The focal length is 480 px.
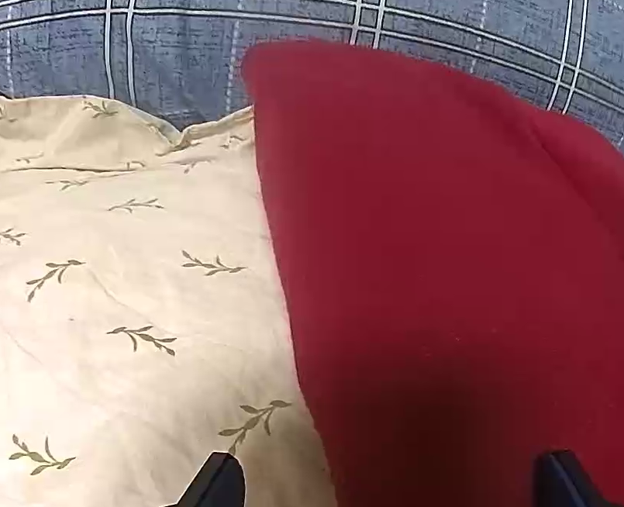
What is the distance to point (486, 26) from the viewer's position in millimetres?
304

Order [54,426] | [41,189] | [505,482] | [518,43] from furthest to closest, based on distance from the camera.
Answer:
[518,43] > [41,189] > [54,426] > [505,482]

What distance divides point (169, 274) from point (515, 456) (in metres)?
0.146

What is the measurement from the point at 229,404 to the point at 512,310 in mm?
101

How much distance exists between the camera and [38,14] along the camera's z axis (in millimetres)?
247

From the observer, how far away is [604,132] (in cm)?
35.0

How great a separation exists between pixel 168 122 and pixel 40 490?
0.244m

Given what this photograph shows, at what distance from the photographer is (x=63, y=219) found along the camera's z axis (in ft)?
0.705

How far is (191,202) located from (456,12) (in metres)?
0.222

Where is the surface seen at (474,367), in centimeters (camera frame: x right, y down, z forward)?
(4.9, 3.4, 13.8)

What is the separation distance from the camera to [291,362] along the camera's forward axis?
0.553ft

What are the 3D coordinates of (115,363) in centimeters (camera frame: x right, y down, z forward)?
(-7.1, 3.6, 15.9)

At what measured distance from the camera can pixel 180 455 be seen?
136 millimetres

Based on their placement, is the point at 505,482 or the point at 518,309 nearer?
the point at 505,482

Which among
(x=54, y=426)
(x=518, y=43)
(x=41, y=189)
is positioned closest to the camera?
(x=54, y=426)

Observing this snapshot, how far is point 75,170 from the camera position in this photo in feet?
0.846

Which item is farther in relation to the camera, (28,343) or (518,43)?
(518,43)

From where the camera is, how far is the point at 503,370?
0.137 meters

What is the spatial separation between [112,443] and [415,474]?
0.094 meters

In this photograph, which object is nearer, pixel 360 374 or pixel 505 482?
pixel 505 482

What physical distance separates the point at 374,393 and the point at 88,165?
0.722 ft

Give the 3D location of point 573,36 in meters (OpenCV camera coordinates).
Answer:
(0.193, -0.180, 0.311)

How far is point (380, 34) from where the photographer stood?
29.7cm
